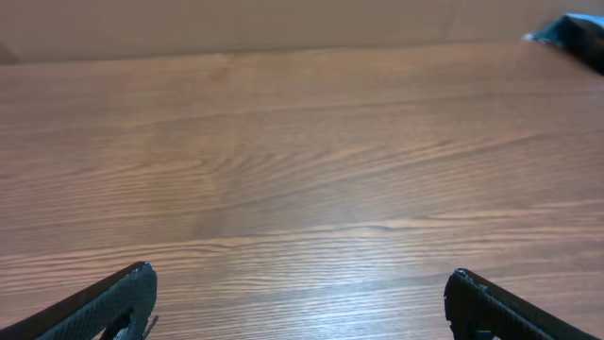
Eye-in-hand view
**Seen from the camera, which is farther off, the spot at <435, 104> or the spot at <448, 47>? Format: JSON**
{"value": "spot at <448, 47>"}

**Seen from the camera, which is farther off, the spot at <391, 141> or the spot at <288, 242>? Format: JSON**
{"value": "spot at <391, 141>"}

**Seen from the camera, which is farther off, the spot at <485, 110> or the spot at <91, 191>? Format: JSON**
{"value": "spot at <485, 110>"}

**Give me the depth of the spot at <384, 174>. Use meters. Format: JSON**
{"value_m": 0.425}

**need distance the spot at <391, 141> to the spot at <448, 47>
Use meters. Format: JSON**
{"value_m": 0.293}

